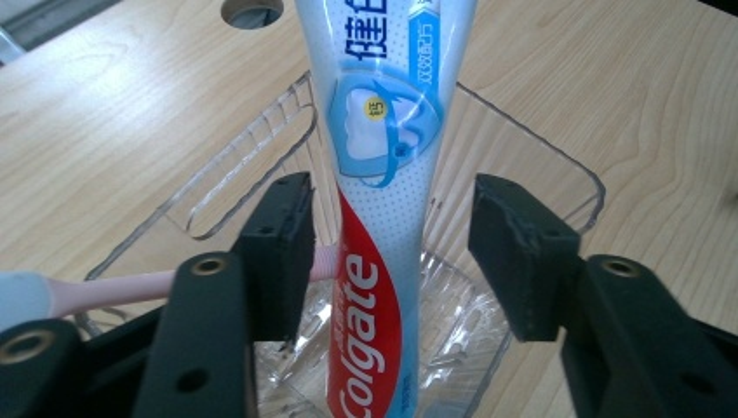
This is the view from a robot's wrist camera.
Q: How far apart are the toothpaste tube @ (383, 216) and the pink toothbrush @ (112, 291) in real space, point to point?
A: 62mm.
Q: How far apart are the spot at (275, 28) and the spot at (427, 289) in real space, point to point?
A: 224mm.
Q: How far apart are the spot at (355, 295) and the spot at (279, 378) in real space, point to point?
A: 96mm.
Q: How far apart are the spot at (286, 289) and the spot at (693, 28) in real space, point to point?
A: 391mm.
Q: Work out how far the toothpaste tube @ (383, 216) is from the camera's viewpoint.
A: 100mm.
